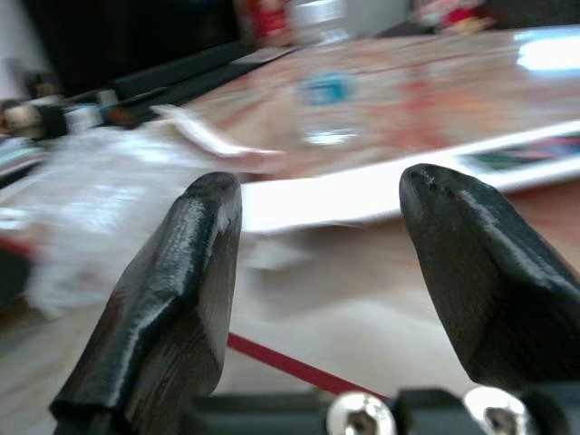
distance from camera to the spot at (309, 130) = 16.3 in.
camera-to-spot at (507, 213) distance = 2.6 in.
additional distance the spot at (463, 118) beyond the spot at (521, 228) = 12.5 in.
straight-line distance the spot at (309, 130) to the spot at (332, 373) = 11.9 in.
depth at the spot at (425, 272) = 3.4 in.
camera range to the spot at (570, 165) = 7.9 in.
